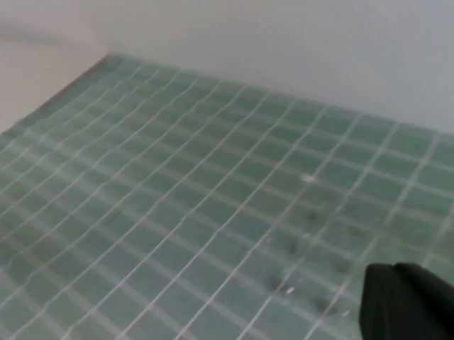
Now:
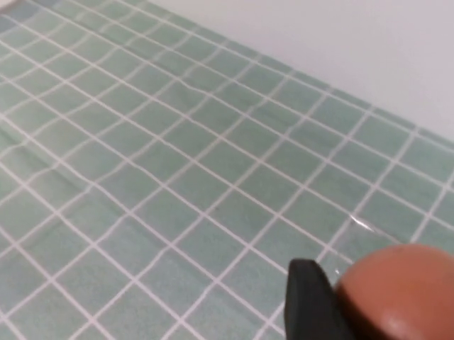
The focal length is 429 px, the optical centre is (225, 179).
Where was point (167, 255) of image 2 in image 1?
[188, 218]
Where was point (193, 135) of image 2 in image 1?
[199, 147]
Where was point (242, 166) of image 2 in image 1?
[233, 160]
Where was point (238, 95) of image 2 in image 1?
[229, 116]
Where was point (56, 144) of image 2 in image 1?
[111, 168]
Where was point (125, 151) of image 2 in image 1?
[156, 164]
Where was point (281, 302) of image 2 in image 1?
[261, 233]
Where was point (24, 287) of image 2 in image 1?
[102, 249]
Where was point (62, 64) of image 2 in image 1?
[109, 118]
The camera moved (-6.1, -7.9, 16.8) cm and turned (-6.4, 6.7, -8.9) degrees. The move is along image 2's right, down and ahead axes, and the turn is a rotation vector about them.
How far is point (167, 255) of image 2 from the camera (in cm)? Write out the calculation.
In image 1: (188, 218)
Lens distortion: small
With the camera's turn undone = (188, 218) rotated by (6.4, -6.7, 8.9) degrees = (135, 160)
Disparity in y = 160 − 255 = -95 px
Pixels from centre = 160 − 179 = -19 px
Depth = (focal length × move down − pixels from centre × move ahead) ÷ disparity = (429 × (-7.9) − (-19) × 16.8) ÷ (-95) = (-3389.1 − (-319.2)) ÷ (-95) = -3069.9 ÷ (-95) = 32.3 cm
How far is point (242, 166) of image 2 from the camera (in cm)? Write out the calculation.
In image 1: (233, 160)
Lens distortion: small
With the camera's turn undone = (233, 160) rotated by (6.4, -6.7, 8.9) degrees = (189, 109)
Disparity in y = 109 − 166 = -57 px
Pixels from centre = 109 − 179 = -70 px
Depth = (focal length × move down − pixels from centre × move ahead) ÷ disparity = (429 × (-7.9) − (-70) × 16.8) ÷ (-57) = (-3389.1 − (-1176)) ÷ (-57) = -2213.1 ÷ (-57) = 38.8 cm
